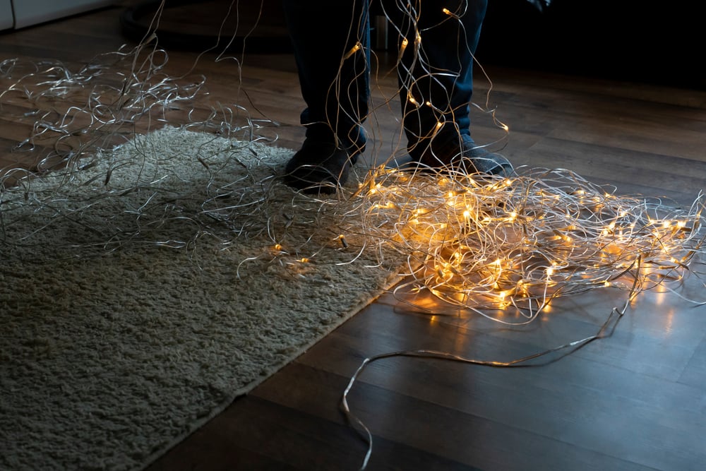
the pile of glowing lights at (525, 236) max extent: 0.76m
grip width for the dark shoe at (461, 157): 0.09m
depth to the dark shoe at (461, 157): 2.90m
